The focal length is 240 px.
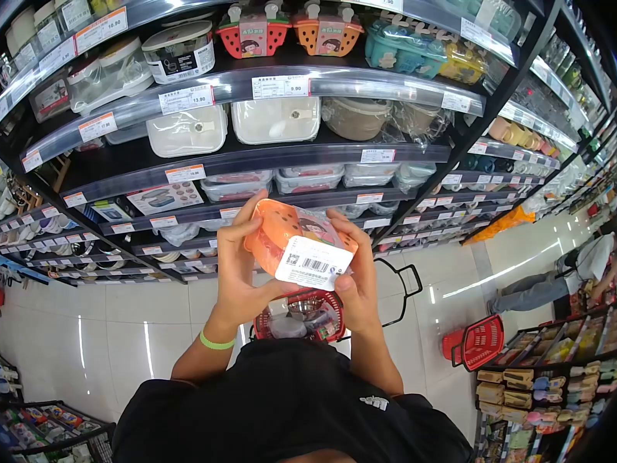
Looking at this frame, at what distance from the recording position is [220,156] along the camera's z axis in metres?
0.476

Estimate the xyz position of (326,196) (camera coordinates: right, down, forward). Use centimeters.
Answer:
(5.9, -11.4, 76.9)

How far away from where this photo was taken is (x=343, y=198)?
0.775 meters

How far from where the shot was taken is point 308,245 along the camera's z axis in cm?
22.2

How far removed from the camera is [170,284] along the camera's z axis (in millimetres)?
1365

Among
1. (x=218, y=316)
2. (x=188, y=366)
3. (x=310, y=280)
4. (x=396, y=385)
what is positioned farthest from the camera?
(x=396, y=385)

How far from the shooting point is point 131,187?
1.637ft

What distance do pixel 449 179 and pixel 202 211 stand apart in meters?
0.861

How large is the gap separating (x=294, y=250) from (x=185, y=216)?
1.940ft

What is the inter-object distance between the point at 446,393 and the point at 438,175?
5.732ft

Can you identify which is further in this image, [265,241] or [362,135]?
[362,135]

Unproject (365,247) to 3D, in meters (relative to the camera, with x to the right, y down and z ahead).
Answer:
(0.069, 0.020, 0.280)

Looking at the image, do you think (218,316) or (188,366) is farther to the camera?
(188,366)

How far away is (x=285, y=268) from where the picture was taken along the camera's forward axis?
225 mm

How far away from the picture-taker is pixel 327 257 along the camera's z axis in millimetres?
232

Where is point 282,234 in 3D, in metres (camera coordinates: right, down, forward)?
(-0.025, 0.003, 0.225)

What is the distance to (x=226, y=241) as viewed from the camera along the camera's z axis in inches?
9.55

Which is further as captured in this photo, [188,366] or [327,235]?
[188,366]

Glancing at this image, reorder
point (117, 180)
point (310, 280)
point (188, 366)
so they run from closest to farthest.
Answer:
1. point (310, 280)
2. point (188, 366)
3. point (117, 180)

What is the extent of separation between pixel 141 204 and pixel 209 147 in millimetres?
321

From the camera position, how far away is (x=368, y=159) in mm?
556

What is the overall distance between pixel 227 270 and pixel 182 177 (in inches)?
13.80

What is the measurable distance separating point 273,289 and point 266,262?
3.4 cm
